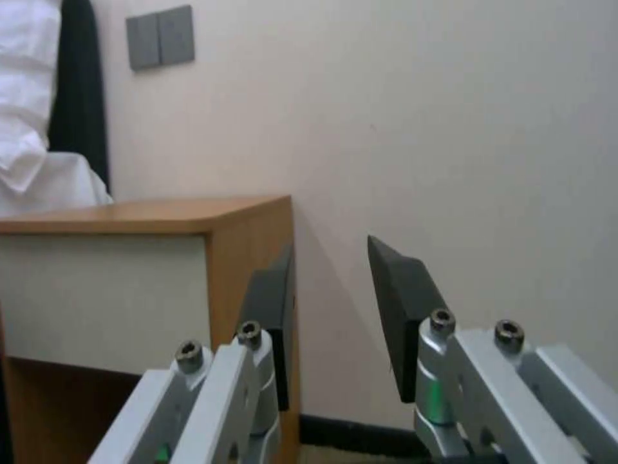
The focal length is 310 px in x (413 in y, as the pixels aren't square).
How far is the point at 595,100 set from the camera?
0.53 meters

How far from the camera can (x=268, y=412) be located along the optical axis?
0.274ft

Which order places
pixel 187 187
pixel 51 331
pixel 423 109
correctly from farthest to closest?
pixel 187 187 > pixel 423 109 > pixel 51 331

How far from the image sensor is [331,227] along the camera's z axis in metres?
0.68

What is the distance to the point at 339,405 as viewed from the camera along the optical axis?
724 millimetres

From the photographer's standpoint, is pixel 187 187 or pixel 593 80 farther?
pixel 187 187

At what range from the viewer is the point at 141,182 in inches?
30.84

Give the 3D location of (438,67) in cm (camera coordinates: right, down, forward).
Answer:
(24.3, -23.5, 58.7)

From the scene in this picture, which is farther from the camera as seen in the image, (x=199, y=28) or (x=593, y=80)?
(x=199, y=28)

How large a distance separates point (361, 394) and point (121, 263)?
1.732ft

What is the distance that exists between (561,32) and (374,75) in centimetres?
31.5

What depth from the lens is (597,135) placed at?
53.5 centimetres

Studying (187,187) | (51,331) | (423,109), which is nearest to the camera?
(51,331)

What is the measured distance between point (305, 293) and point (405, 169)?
293mm

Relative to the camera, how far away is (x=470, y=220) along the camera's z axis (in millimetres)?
603

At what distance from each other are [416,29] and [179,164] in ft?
1.85

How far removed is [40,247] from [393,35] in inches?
25.14

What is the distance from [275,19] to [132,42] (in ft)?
1.19

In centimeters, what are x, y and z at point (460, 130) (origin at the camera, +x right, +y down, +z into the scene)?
(28.6, -14.7, 59.0)

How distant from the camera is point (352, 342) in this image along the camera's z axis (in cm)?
69.6

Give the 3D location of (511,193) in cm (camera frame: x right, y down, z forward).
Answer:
(37.6, -5.8, 58.0)

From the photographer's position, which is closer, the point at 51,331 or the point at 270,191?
the point at 51,331

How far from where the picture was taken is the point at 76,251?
16.59 inches
